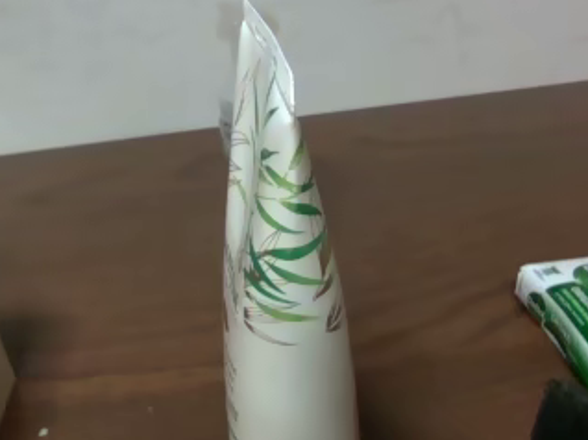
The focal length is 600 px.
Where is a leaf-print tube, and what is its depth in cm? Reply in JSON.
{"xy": [289, 363], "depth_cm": 17.6}
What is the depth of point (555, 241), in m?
0.40
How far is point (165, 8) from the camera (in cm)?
53.9
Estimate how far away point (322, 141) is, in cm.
56.1
